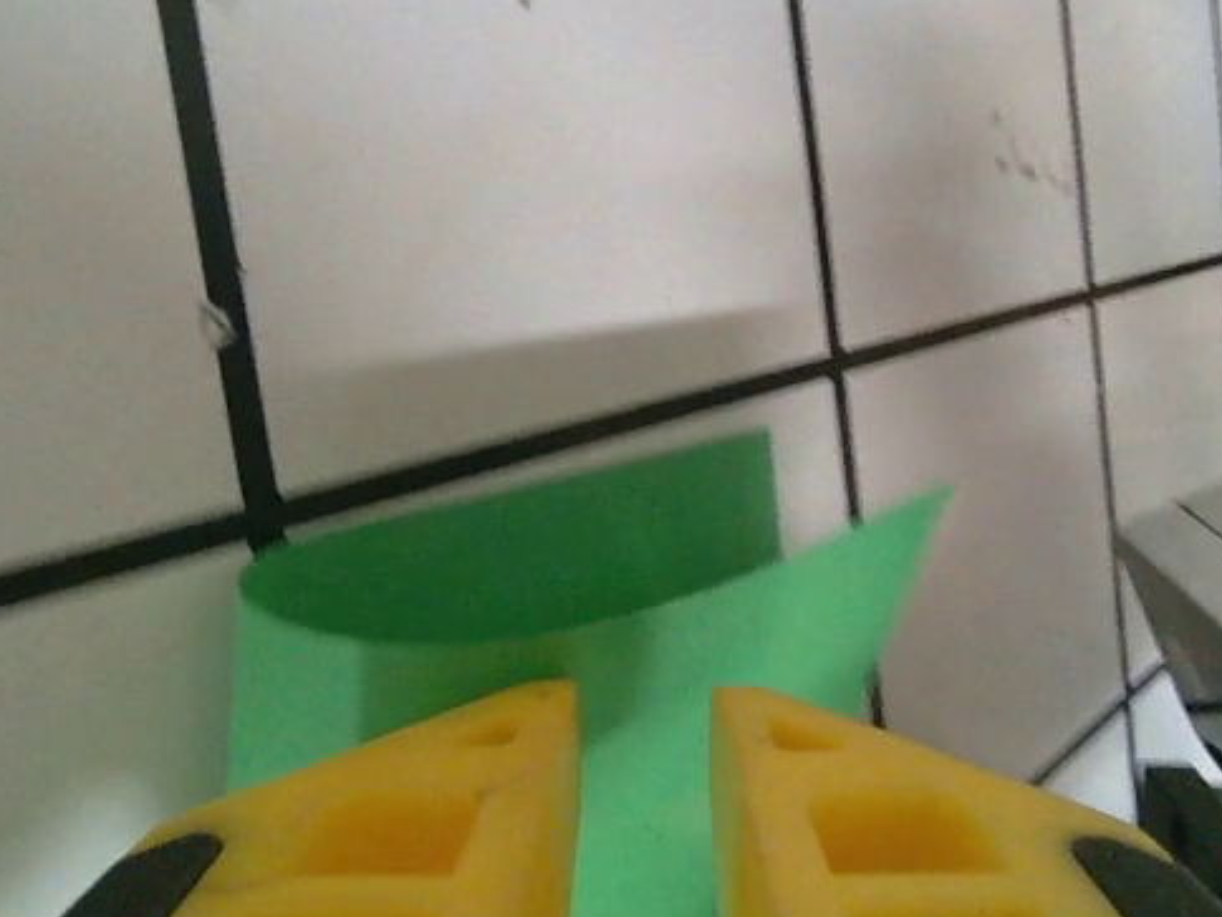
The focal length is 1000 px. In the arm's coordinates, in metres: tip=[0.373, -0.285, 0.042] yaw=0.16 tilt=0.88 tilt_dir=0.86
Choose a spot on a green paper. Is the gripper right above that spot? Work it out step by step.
Green paper: pixel (420, 617)
Spot straight below the gripper: (446, 669)
Error right in the image ~ -0.003 m
Error up in the image ~ 0.007 m
Image right, in the arm's axes = (cos(yaw), sin(yaw)) = (cos(0.16), sin(0.16)) = (0.987, 0.159)
Image up, in the arm's axes = (-sin(yaw), cos(yaw)) = (-0.159, 0.987)
Move = error right * image right + error up * image up = -0.003 * (0.987, 0.159) + 0.007 * (-0.159, 0.987) = (-0.004, 0.006) m
New position = tip + move = (0.373, -0.285) + (-0.004, 0.006) = (0.369, -0.279) m
Length of the move = sqrt((-0.004)**2 + 0.006**2) = 0.007 m
Lined up (within 0.02 m)? 0.007 < 0.02, so yes
